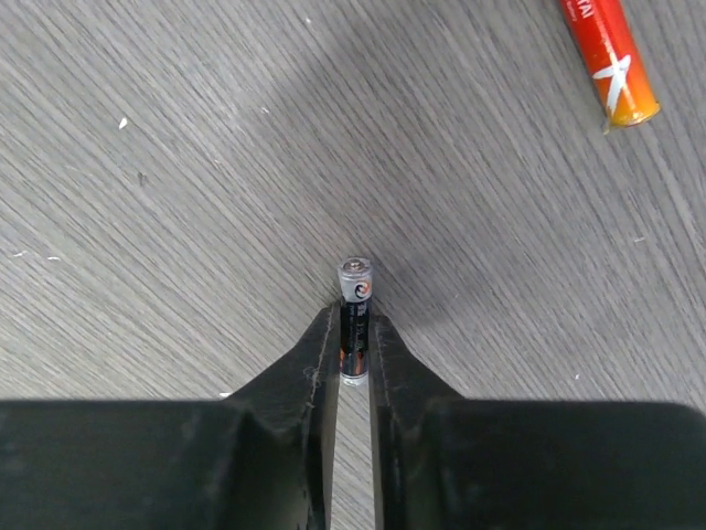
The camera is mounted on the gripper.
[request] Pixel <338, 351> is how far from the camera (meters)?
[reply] around 0.113 meters
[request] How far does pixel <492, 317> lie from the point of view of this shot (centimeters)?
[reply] around 15.1 centimeters
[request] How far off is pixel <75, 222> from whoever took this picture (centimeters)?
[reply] around 13.6 centimeters
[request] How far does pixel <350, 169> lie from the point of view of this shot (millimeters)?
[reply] around 127 millimeters
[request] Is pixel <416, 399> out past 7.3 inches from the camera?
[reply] no
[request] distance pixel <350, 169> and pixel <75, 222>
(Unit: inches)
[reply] around 3.1 inches
